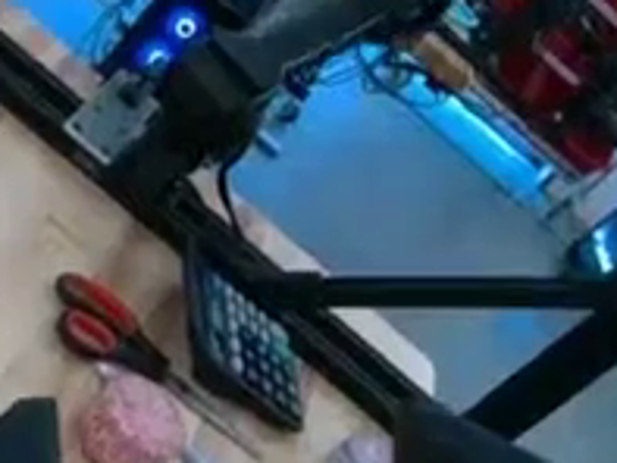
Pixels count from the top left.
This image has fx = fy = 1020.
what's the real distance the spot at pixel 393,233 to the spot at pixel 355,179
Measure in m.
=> 0.276 meters
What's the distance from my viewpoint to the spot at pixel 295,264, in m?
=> 1.053 meters
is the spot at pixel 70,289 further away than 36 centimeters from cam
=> Yes
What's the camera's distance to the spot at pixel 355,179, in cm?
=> 370.0 centimeters
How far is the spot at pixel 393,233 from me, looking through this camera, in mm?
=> 3539 millimeters
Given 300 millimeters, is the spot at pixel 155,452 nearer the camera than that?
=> No
